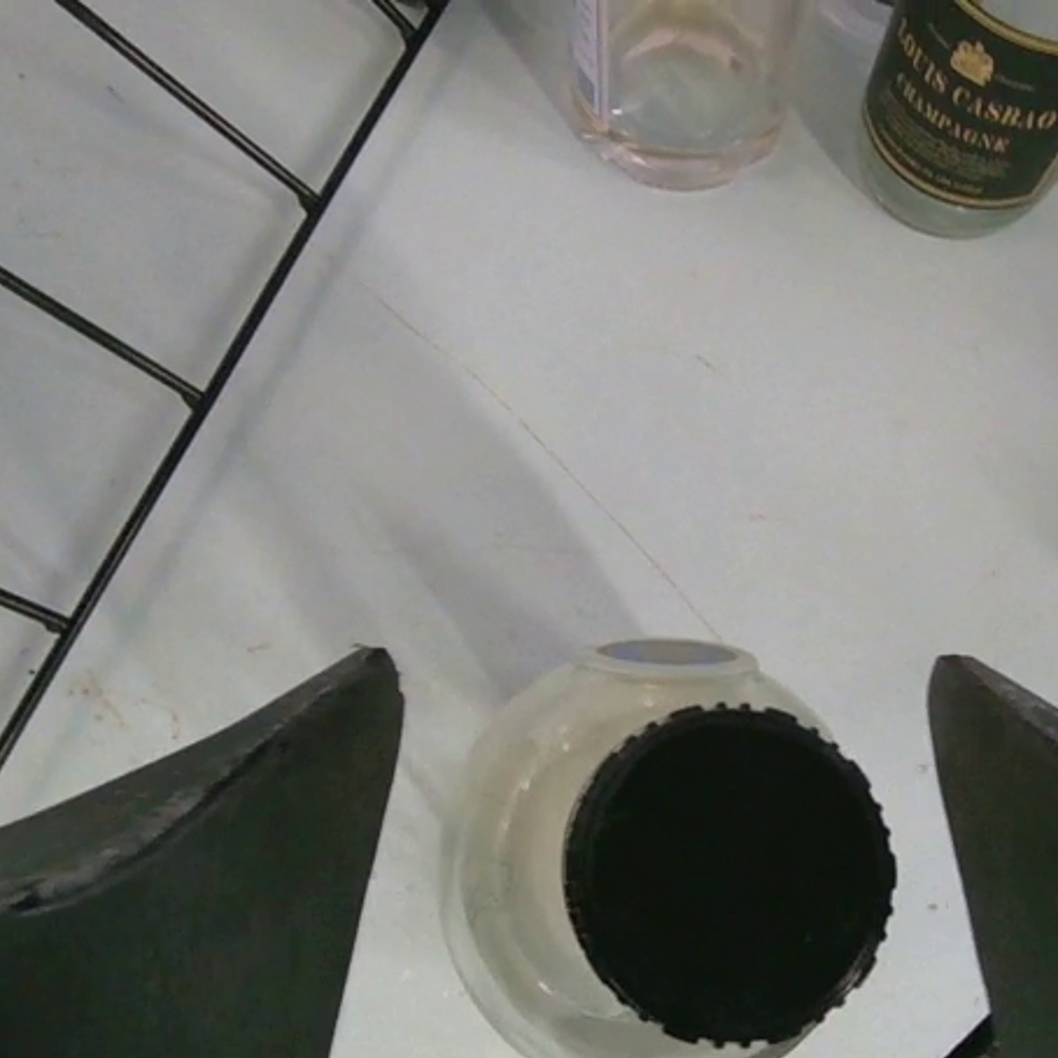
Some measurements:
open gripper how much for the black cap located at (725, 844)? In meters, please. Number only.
0.028
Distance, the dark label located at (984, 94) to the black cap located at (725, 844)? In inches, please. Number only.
12.2
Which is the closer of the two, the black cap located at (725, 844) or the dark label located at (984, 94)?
black cap
